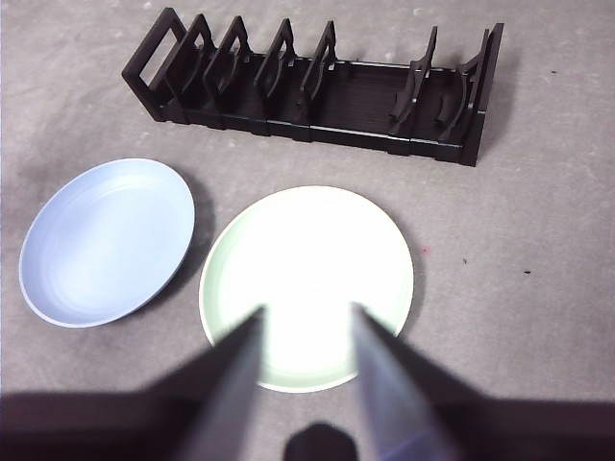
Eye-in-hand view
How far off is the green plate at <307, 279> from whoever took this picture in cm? About 42.5 centimetres.
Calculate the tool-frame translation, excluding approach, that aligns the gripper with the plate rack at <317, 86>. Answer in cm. Right 0.4 centimetres, up 4.4 centimetres.
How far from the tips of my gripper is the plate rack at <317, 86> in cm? About 41.6 centimetres.
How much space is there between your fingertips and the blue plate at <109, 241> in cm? About 42.1 centimetres.
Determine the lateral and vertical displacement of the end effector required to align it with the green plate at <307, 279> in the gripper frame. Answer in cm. Left 0.6 centimetres, down 12.7 centimetres.
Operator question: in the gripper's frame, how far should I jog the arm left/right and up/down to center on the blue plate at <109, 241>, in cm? Left 22.9 centimetres, down 11.7 centimetres.
